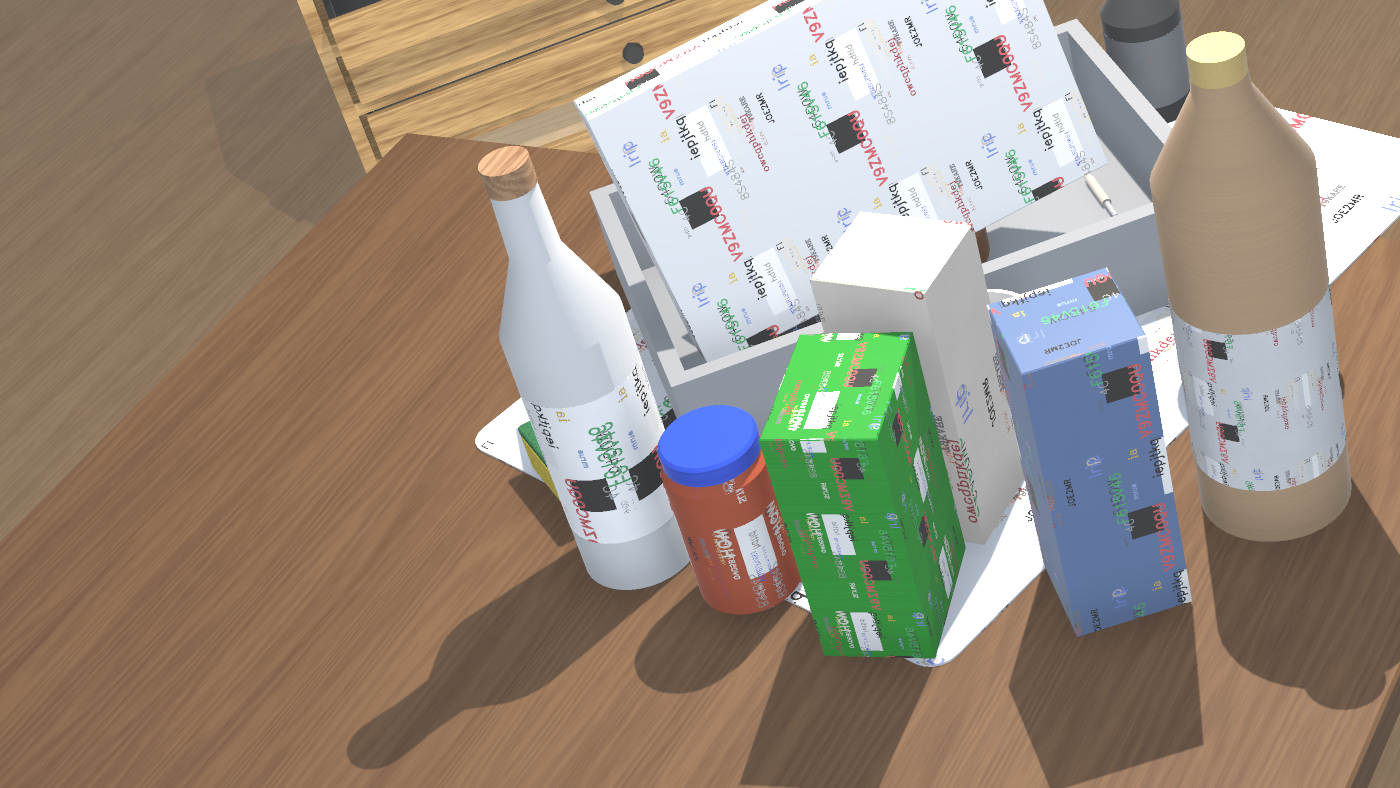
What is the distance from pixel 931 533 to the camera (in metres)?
1.368

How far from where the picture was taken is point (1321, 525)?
1.378m

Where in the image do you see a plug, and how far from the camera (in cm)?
(1100, 193), 167.5 cm

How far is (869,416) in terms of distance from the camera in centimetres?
128.8

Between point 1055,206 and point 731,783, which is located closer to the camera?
point 731,783

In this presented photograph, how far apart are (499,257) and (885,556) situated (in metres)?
0.595

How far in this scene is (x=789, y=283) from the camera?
5.062 ft

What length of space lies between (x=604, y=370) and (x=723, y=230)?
0.576 ft

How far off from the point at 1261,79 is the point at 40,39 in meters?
2.098

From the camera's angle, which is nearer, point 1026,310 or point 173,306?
point 1026,310

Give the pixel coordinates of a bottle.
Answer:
(1250,304)

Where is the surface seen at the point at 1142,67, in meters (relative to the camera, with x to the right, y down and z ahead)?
(0.320, -0.236, 1.711)

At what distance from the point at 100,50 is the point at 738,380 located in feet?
8.729

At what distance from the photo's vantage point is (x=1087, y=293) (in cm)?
128.0

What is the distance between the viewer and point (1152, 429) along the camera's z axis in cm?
127.8

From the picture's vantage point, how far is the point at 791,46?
148.9 centimetres

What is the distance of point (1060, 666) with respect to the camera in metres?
1.346

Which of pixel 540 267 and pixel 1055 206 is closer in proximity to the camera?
pixel 540 267

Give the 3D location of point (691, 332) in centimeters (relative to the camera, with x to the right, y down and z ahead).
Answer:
(-0.6, -4.0, 155.0)
